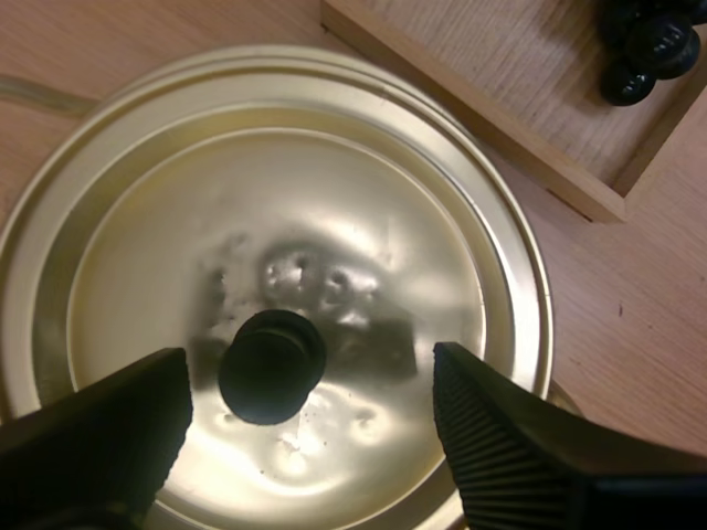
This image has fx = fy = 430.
Q: I'd like to know the width of the black knob @ (x=273, y=363). Give it in mm. Roughly is fine.
A: 23 mm.
Q: camera to the small gold loop handle @ (x=20, y=91) distance pls
Give it in mm. Roughly is fine.
A: 184 mm.
Q: How far is the small gold loop handle @ (x=20, y=91) away from the black knob @ (x=273, y=363)? Give it in mm. Roughly is fine.
A: 177 mm.
